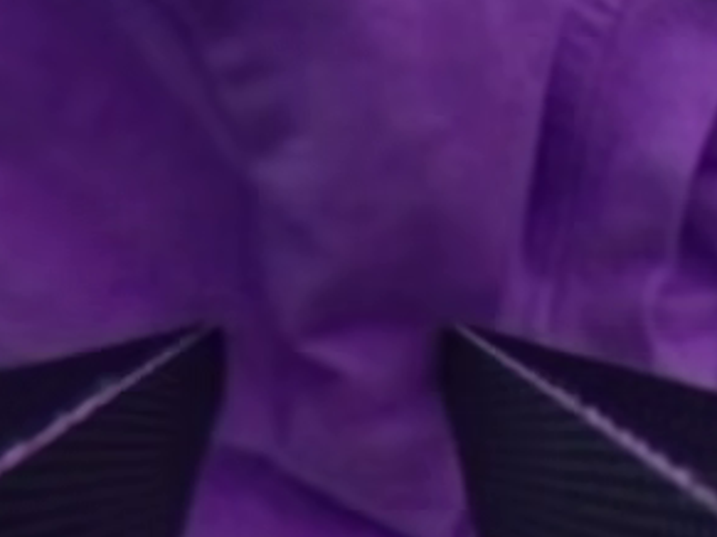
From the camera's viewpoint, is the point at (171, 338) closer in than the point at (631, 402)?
No
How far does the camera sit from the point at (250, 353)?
~11.3 cm
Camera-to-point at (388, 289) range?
~10.3 cm
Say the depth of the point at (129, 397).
~7.7 cm
